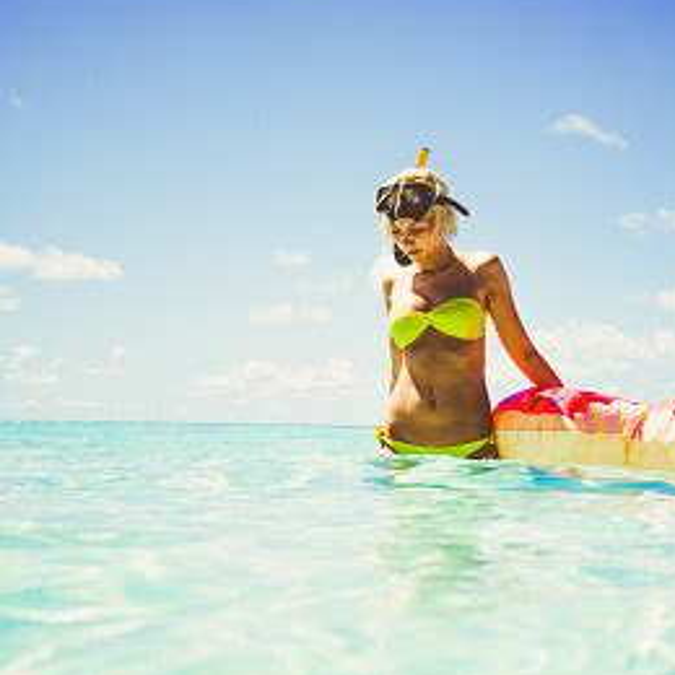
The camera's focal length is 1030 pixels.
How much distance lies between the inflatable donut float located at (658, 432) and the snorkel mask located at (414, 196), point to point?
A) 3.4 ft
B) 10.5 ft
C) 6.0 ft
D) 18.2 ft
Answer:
A
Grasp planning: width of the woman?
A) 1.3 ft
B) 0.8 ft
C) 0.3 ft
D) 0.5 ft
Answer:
A
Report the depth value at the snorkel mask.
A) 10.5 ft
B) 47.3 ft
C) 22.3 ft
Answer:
A
